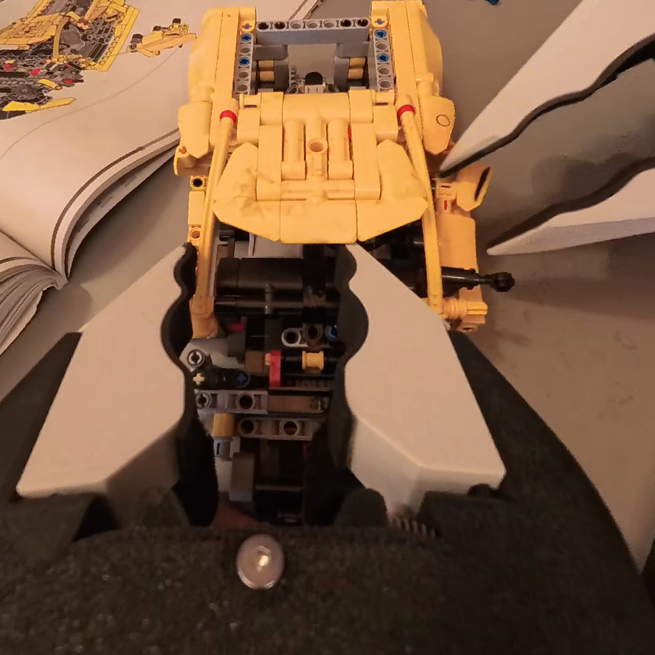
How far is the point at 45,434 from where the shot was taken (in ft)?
0.213

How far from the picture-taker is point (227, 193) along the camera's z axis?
0.403 feet

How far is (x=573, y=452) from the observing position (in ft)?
0.588

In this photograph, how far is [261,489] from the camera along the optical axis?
0.453 ft

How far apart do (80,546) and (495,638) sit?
0.050 meters

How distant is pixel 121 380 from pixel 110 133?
6.60 inches

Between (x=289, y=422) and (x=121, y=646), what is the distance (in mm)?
105

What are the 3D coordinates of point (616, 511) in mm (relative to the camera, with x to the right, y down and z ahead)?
(103, 66, 175)

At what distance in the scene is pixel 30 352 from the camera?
6.64 inches

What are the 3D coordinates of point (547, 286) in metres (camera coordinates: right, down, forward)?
(0.097, -0.021, 0.199)

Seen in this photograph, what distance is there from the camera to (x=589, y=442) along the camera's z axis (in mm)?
181

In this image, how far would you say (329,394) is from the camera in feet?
0.495

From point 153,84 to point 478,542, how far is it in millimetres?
261

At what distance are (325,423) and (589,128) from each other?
213 mm

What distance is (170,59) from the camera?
0.220 metres

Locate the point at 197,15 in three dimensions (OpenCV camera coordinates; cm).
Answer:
(-8.7, -20.7, 23.3)

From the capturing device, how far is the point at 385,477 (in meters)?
0.073

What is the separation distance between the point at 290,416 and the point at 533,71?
14.2 cm
